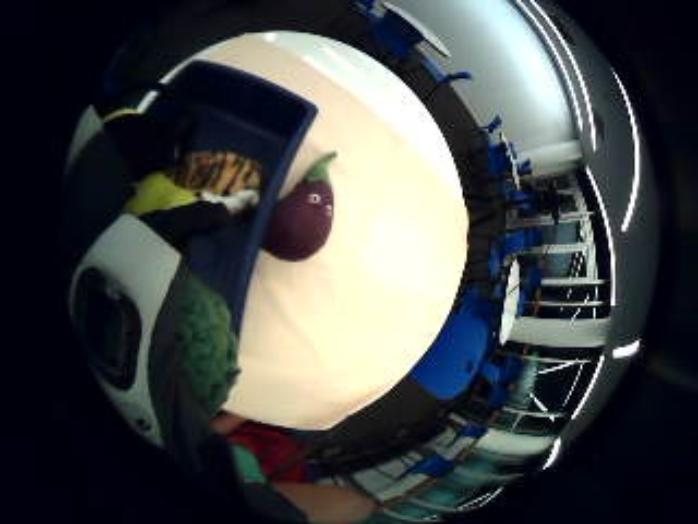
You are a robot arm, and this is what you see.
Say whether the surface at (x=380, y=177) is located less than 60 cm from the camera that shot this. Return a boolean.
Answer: true
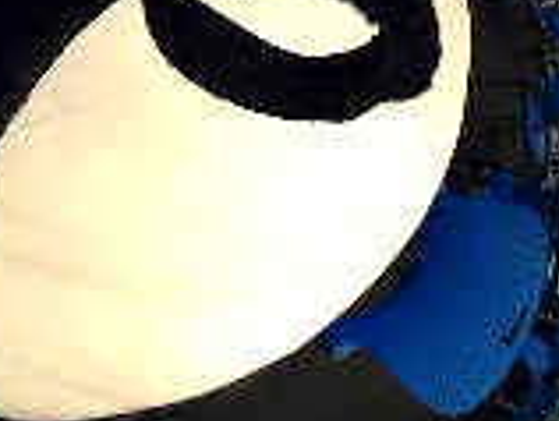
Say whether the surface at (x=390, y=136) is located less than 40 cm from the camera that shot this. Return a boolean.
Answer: true
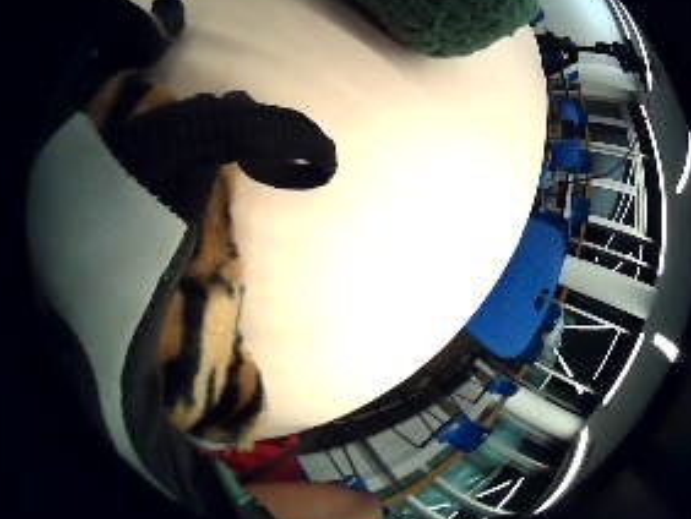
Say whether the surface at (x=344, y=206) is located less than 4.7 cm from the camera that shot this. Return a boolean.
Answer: false
